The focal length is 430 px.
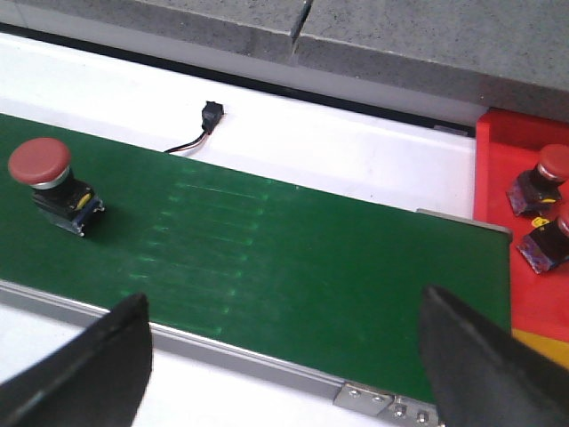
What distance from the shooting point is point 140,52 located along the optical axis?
556mm

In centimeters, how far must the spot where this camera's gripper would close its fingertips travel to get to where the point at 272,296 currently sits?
20.3

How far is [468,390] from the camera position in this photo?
8.9 cm

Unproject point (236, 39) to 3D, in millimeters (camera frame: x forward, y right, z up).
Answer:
(477, -56, 179)

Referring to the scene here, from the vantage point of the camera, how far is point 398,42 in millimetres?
444

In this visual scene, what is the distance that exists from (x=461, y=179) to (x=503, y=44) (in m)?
0.141

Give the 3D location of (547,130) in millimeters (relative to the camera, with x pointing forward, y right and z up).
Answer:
(459, 271, 77)

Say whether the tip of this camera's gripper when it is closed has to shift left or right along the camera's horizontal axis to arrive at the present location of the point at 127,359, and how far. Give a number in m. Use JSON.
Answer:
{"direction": "left", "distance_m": 0.036}

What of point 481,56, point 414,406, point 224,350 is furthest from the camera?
point 481,56

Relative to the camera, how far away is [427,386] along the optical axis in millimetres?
283

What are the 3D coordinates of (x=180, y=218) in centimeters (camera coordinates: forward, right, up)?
(35.0, -8.6, -1.1)

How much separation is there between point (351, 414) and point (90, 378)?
296 mm

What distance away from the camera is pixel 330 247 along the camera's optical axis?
33.9cm

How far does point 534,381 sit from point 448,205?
1.298 feet

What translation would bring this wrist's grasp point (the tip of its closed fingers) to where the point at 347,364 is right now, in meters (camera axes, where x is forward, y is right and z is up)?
(0.174, 0.039, -0.075)

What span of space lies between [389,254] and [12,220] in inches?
11.65

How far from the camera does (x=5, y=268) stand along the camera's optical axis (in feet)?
1.054

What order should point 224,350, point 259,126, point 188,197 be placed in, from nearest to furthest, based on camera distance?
point 224,350, point 188,197, point 259,126

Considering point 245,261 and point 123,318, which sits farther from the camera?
point 245,261

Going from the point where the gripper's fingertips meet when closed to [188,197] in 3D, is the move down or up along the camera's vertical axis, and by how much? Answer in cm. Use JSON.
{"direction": "up", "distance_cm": 3.7}

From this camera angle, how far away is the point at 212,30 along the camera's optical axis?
47.6 centimetres

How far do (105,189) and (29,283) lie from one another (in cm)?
9.0

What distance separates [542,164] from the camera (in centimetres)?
38.7

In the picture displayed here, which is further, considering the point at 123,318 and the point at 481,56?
the point at 481,56

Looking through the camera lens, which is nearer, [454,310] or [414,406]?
[454,310]

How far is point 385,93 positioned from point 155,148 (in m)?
0.264

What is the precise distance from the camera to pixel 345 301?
31.5 centimetres
